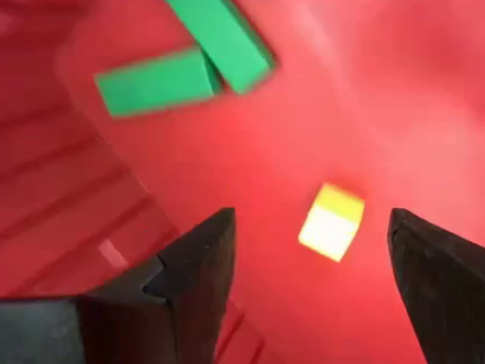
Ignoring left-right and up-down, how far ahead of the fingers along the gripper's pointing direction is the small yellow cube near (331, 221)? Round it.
10 centimetres ahead.

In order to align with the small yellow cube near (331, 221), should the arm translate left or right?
From what I can see, right.

